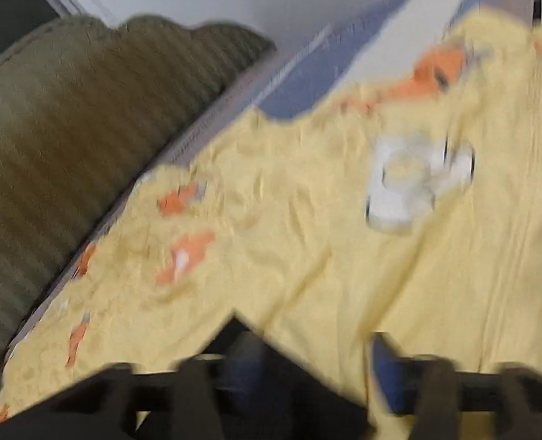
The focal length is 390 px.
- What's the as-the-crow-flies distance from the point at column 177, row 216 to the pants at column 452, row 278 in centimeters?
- My estimate is 42.6 cm.
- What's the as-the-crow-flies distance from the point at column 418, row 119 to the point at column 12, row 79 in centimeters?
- My estimate is 155.9 cm.
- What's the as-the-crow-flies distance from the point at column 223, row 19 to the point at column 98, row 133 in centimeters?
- My estimate is 98.2 cm.
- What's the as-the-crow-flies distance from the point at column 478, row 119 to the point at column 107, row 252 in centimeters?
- My estimate is 68.1 cm.
